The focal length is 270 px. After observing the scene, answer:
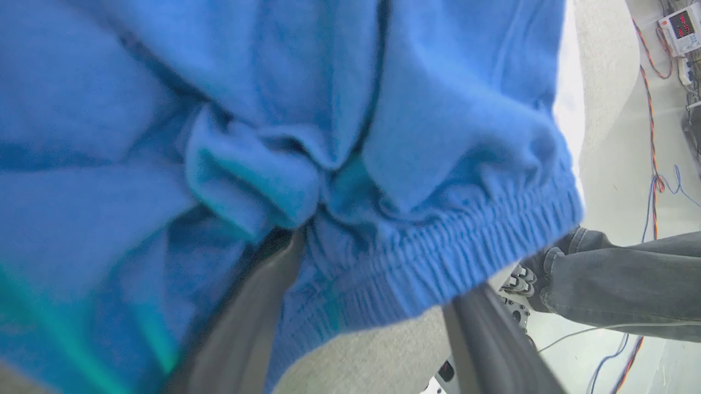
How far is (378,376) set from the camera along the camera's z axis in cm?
12.4

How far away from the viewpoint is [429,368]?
0.453 feet

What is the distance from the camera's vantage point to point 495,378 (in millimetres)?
52

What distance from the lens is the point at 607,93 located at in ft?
0.78

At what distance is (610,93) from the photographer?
9.51 inches

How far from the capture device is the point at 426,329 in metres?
0.14
